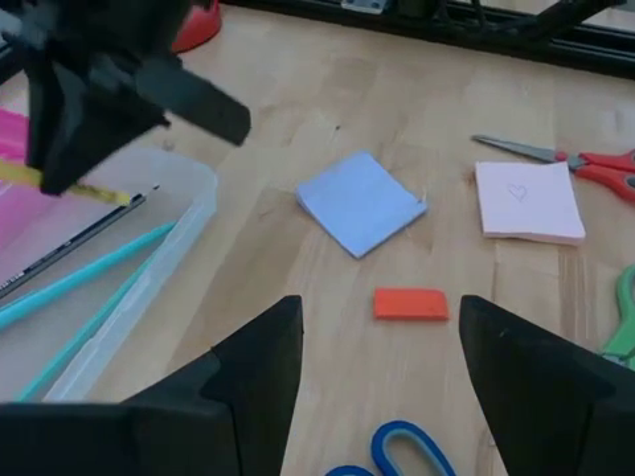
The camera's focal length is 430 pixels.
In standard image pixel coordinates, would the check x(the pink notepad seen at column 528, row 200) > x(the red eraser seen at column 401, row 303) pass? Yes
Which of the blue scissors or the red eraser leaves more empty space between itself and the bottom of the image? The red eraser
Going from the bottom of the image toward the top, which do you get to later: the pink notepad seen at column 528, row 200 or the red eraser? The pink notepad
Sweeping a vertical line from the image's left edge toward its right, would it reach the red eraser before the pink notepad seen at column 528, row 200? Yes
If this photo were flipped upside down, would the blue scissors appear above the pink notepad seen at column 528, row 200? Yes
